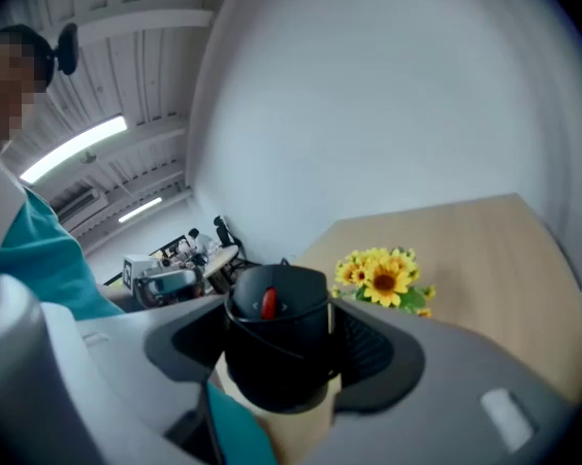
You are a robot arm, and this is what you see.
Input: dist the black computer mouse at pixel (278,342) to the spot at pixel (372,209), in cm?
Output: 91.8
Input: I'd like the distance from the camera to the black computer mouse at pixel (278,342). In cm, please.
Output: 8.5
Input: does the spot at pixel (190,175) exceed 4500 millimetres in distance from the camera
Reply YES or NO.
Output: NO
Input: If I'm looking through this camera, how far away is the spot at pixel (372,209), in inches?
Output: 33.2
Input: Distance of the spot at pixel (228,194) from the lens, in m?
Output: 2.192
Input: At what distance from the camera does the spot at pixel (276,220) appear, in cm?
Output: 164.1
